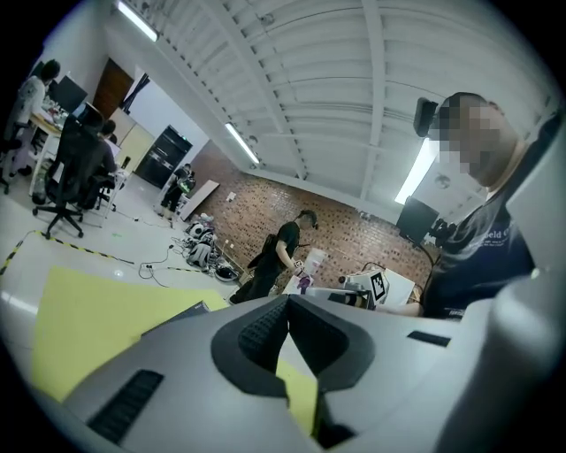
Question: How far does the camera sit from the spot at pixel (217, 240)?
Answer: 361.5 cm.

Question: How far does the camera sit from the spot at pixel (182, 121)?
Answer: 492.9 cm.

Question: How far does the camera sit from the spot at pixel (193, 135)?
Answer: 580.0 cm.

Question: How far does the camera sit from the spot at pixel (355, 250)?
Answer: 231.2 cm.

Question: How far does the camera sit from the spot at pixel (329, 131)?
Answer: 179.2 cm.

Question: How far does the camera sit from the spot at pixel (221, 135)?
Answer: 299.9 cm.

